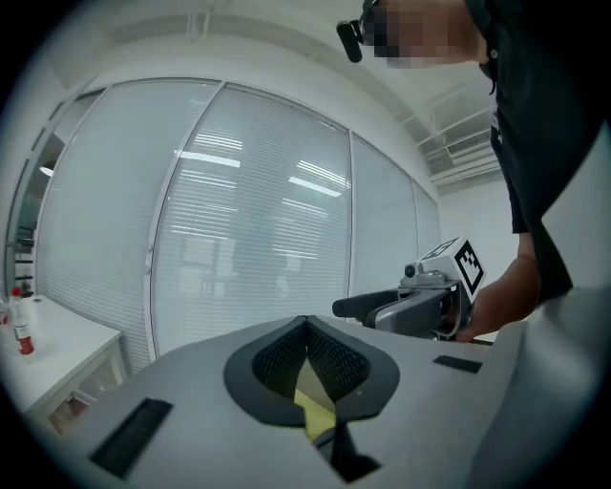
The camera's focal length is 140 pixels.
distance from camera to the surface at (202,229) (metres) = 0.590
deeper object, the surface at (366,290) vs the surface at (301,242) = surface at (366,290)
deeper object, the surface at (182,240) vs the surface at (309,245) = surface at (309,245)
depth to the surface at (413,180) (metres) = 1.590
